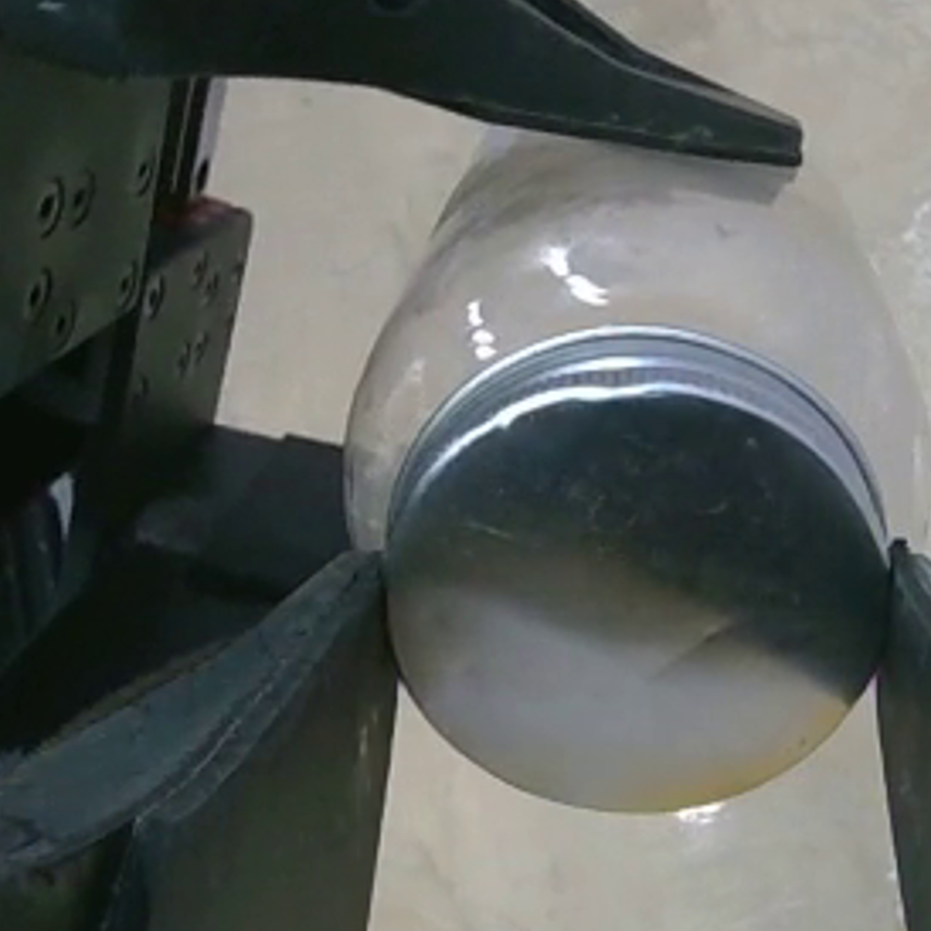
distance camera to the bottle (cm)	13
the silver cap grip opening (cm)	5
